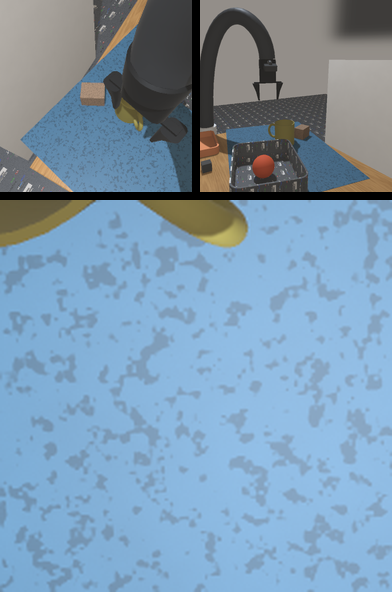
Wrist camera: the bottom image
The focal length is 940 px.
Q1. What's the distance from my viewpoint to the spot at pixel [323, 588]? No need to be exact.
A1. 348 mm

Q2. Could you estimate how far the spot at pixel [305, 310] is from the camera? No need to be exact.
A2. 317 mm

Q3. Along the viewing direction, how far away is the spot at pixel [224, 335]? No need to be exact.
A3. 321 mm

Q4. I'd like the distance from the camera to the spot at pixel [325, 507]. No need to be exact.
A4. 338 mm

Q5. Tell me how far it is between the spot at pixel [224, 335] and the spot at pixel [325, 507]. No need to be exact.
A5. 73 mm

